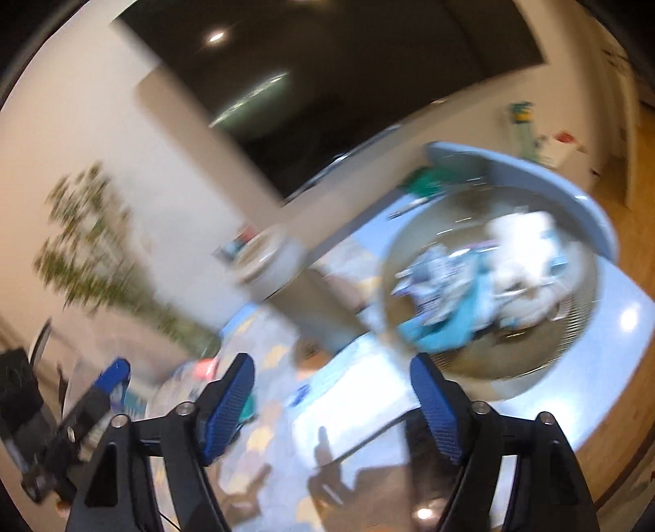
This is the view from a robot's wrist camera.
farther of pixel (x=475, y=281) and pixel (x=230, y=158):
pixel (x=230, y=158)
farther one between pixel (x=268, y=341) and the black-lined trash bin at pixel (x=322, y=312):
not in view
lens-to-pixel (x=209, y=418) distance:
0.068 m
